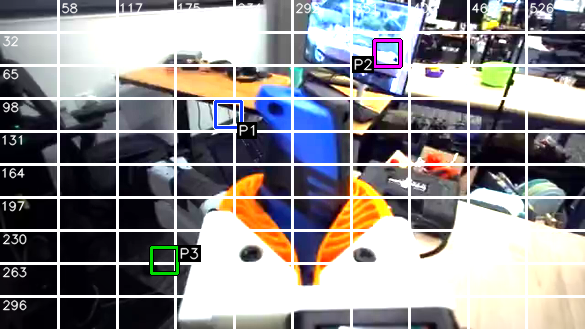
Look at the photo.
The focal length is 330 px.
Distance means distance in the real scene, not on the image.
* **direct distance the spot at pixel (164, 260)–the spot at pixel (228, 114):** 6.5 feet
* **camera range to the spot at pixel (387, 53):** 4.8 feet
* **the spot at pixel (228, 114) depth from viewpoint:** 12.0 feet
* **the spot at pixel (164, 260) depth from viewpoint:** 6.6 feet
